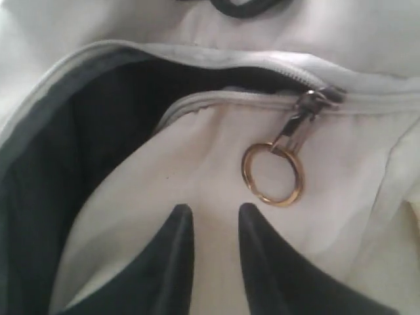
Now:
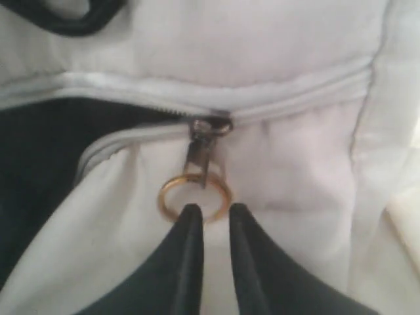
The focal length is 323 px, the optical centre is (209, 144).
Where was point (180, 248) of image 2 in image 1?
on the gripper
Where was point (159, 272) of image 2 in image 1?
on the gripper
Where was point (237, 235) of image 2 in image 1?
on the gripper
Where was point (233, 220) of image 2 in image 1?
on the gripper
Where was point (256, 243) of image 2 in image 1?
on the gripper
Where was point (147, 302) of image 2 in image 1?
on the gripper
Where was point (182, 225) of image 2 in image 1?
on the gripper
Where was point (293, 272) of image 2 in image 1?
on the gripper
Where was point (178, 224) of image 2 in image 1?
on the gripper
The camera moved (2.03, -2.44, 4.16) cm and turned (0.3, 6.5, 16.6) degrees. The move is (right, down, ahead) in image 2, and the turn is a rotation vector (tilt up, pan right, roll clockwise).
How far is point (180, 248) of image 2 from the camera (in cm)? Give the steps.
In image 1: it moves with the camera, so can't triangulate
Estimated depth: about 8.7 cm
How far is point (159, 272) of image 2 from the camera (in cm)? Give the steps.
In image 1: it moves with the camera, so can't triangulate
Estimated depth: about 7.6 cm
